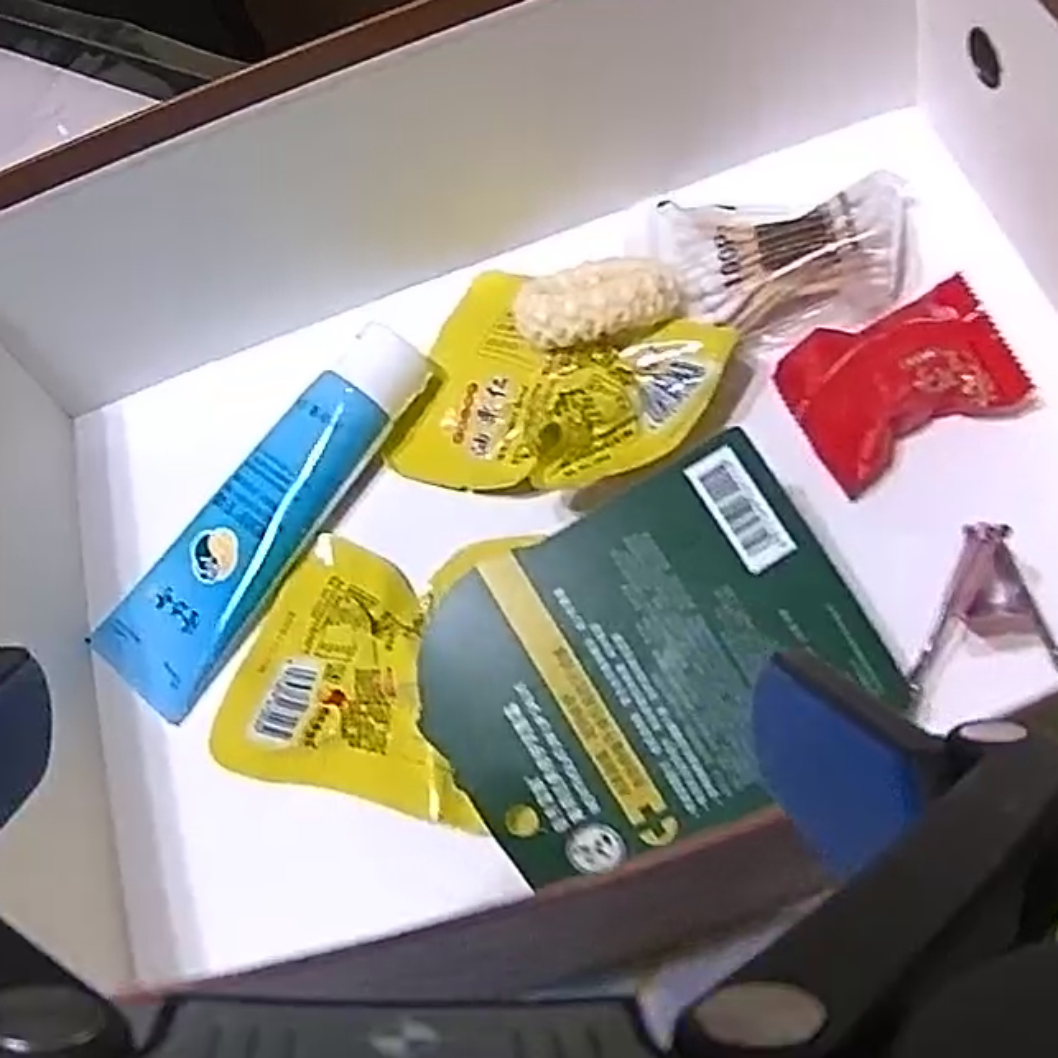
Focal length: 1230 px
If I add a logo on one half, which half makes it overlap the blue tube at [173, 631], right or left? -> Left.
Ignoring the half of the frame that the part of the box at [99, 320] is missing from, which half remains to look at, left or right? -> Left.
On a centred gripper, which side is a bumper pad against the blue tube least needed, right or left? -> Right.
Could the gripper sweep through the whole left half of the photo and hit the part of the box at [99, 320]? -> Yes.
